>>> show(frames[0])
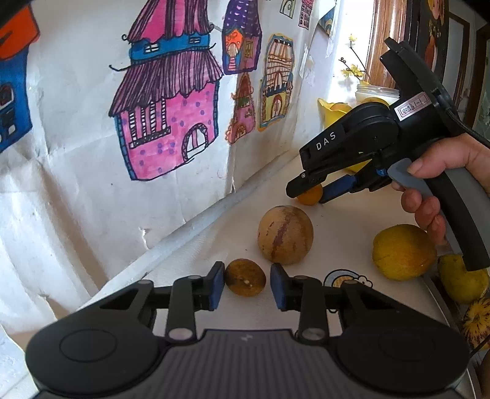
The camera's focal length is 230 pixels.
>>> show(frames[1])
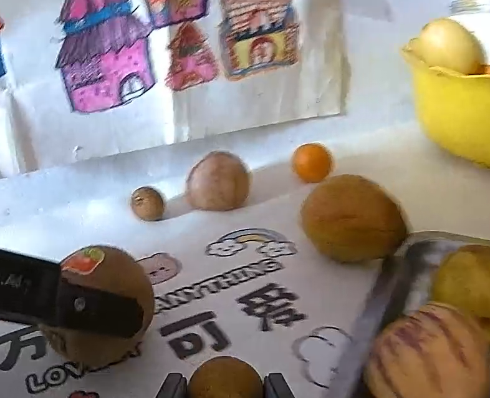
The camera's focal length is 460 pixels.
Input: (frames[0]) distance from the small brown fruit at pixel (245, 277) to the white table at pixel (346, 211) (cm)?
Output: Straight line: 17.6 centimeters.
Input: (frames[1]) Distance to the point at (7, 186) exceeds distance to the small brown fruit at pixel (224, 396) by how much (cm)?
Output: The point at (7, 186) sits 23.1 centimeters further back.
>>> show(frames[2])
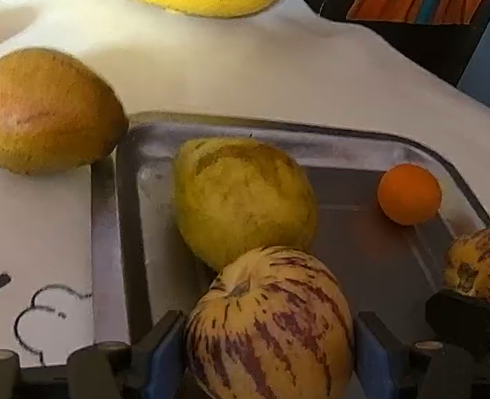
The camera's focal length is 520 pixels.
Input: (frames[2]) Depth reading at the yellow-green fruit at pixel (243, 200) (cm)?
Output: I'd estimate 17.4 centimeters.
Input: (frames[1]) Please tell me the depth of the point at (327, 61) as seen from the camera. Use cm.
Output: 45.3 centimeters or so.
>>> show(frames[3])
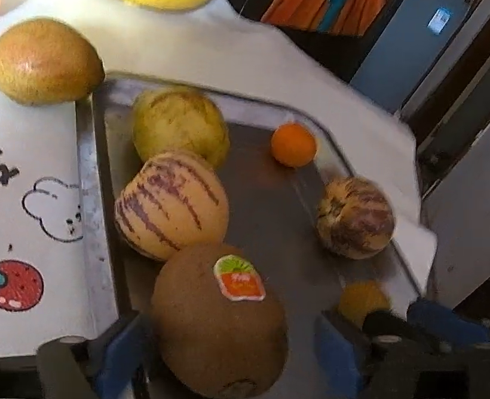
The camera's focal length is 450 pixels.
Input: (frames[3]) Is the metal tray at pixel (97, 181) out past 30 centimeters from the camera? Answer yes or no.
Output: No
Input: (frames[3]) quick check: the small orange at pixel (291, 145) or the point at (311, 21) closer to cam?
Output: The closer one is the small orange at pixel (291, 145).
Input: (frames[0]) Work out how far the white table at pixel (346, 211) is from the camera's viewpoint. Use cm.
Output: Its depth is about 26.4 centimeters.
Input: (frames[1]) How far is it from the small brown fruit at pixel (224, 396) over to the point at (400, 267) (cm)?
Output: Around 17.4 centimeters, point to point.
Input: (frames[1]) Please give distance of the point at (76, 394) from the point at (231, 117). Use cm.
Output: Around 28.4 centimeters.
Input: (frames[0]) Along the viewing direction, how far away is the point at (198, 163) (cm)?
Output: 15.2 centimeters.
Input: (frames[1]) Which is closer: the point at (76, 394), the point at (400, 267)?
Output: The point at (76, 394), by the look of it.
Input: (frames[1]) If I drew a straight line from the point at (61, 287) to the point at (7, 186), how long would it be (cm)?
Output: Somewhere around 25.0 centimeters.
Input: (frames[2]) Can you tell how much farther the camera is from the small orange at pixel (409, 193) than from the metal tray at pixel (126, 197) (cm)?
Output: It's 3.6 centimeters farther away.
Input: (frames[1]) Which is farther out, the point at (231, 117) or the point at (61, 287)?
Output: The point at (231, 117) is more distant.
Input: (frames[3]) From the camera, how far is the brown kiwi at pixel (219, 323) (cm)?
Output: About 12.9 centimeters.
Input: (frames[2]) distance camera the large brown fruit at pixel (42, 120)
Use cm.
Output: It's about 18.5 centimeters away.
